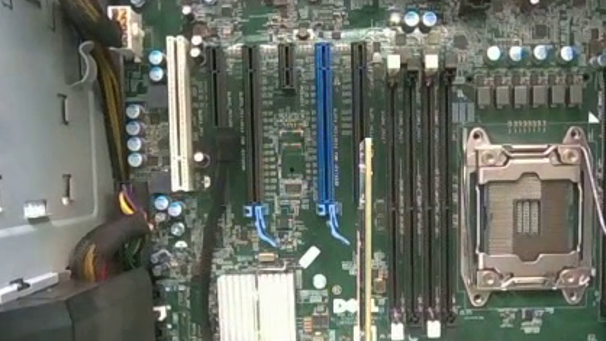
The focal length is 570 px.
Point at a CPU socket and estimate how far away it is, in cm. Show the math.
Location: (525, 206)
Edge pixels: (527, 144), (527, 289)
Size in the image = 289 − 144 = 145 px
Actual size ≈ 8.4 cm
Distance from the camera = focal length × actual size / size in the image = 570 × 8.4 / 145 = 33.0 cm
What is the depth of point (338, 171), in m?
0.331
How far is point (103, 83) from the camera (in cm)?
31.0
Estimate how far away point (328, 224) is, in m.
0.333
